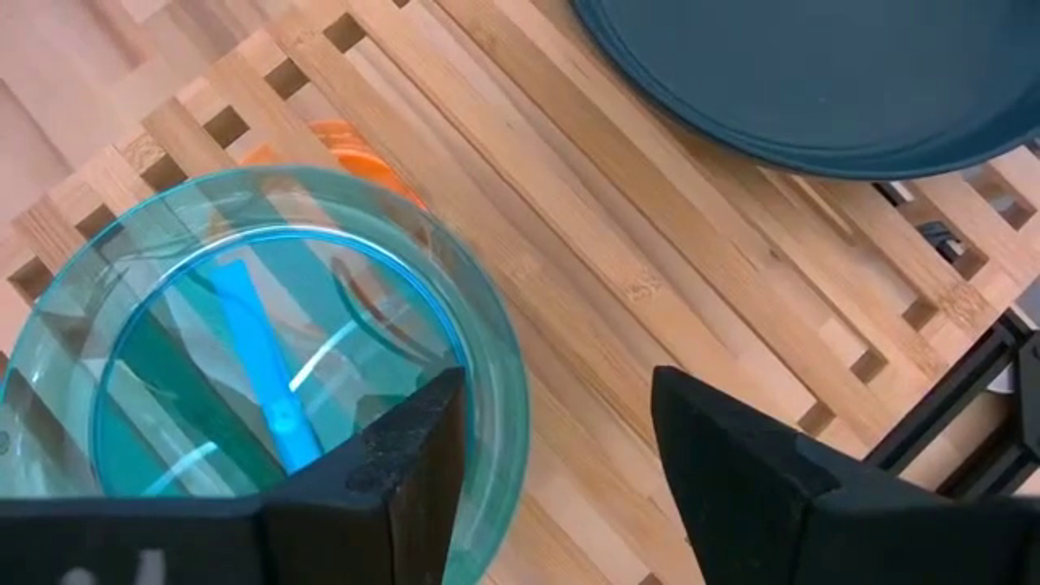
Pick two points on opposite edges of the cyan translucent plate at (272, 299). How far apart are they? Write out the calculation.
Real span ≈ 16.4 cm
Edge pixels: (34, 308), (527, 403)
Span in the image = √((527 − 34)² + (403 − 308)²) = 502 px
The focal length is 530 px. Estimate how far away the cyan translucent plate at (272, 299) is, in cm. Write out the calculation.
Distance from the camera = focal length × real span / span in the image = 530 × 16.4 / 502 = 17.3 cm
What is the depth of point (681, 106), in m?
0.173
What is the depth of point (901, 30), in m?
0.183
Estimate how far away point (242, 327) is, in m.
0.176
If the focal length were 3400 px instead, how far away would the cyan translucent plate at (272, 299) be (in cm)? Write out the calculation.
Distance from the camera = focal length × real span / span in the image = 3400 × 16.4 / 502 = 111.1 cm
